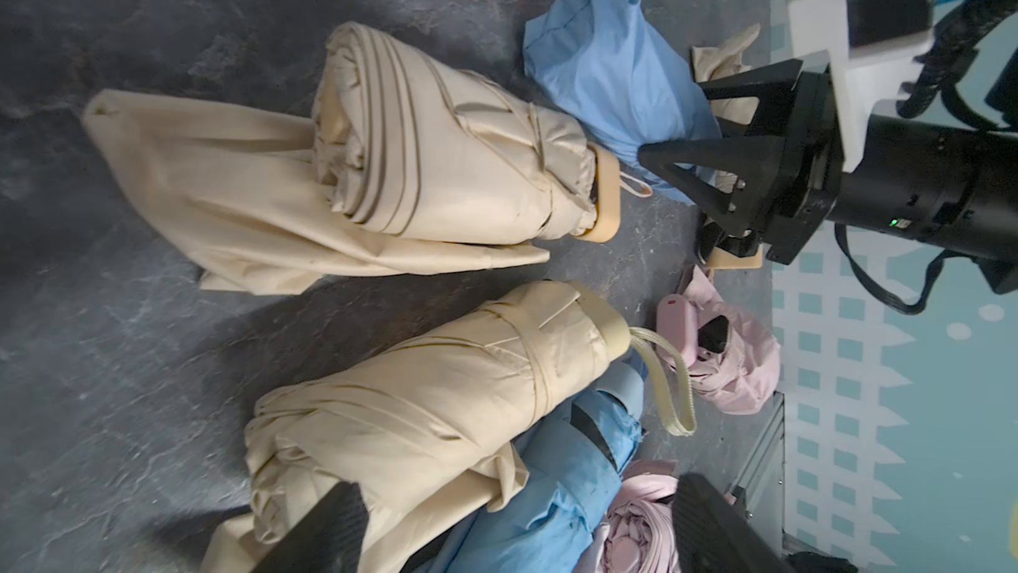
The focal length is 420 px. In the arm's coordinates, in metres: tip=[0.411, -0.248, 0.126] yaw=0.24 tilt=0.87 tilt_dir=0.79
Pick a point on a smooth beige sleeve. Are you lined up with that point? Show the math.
Smooth beige sleeve: at (221, 212)
Where the gripper would land if it went straight down: (384, 426)
Offset right in the image ≈ -0.036 m
Offset up in the image ≈ 0.066 m
Image right, in the arm's axes = (cos(yaw), sin(yaw)) = (cos(0.24), sin(0.24)) = (0.971, 0.238)
Image up, in the arm's axes = (-sin(yaw), cos(yaw)) = (-0.238, 0.971)
Move = offset right × image right + offset up × image up = -0.036 × (0.971, 0.238) + 0.066 × (-0.238, 0.971) = (-0.051, 0.056) m
New position = tip + move = (0.411, -0.248) + (-0.051, 0.056) = (0.360, -0.192) m
Distance to move = √((-0.051)² + 0.056²) = 0.076 m
Lined up (within 0.02 m)? 0.076 ≥ 0.02, so no
